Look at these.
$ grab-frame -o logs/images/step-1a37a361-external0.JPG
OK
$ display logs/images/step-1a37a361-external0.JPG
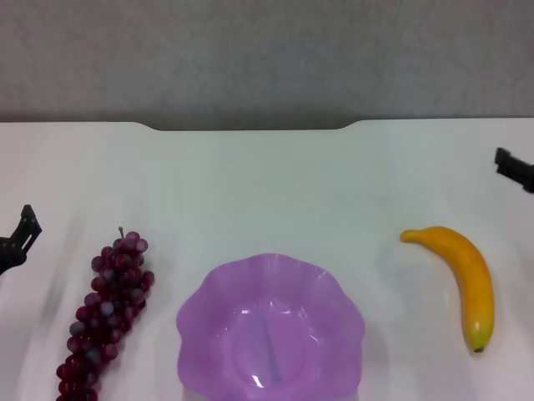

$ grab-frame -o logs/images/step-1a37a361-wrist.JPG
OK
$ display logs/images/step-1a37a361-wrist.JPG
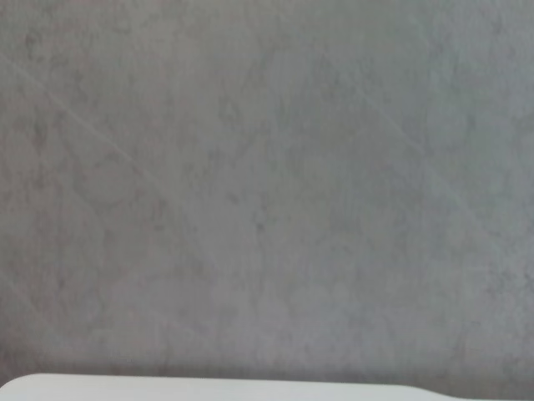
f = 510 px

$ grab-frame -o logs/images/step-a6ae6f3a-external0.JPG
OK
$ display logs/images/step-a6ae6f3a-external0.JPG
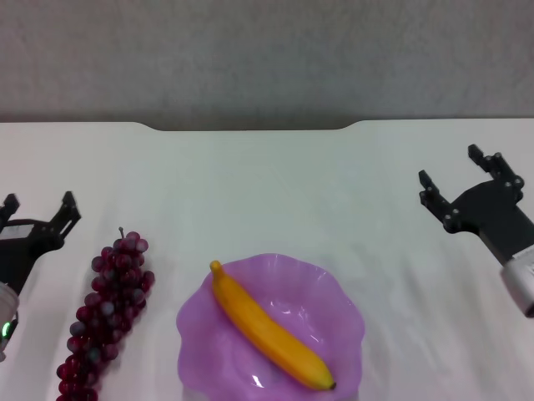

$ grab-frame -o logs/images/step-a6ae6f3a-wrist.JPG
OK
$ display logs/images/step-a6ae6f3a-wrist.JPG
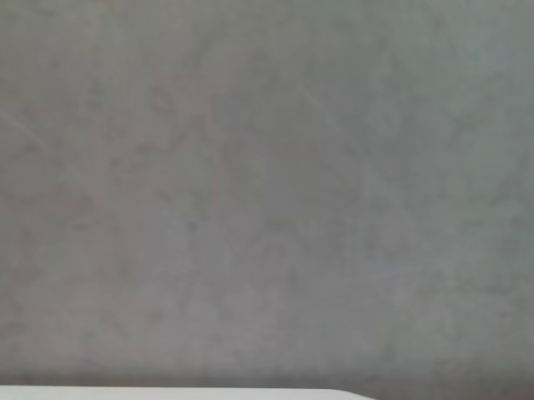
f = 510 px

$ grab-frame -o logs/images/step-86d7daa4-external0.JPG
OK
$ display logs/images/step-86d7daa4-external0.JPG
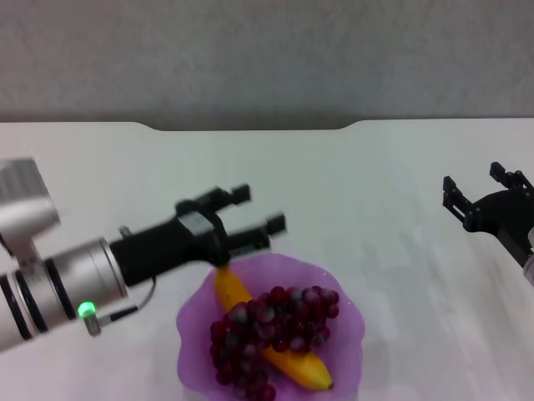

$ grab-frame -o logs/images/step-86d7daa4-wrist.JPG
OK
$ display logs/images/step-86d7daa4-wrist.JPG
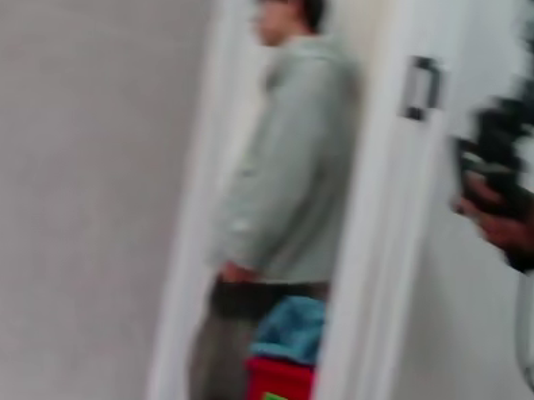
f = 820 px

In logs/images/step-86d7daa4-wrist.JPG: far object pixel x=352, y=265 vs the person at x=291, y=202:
The person at x=291, y=202.
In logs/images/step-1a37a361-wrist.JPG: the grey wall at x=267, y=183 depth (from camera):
560 mm.
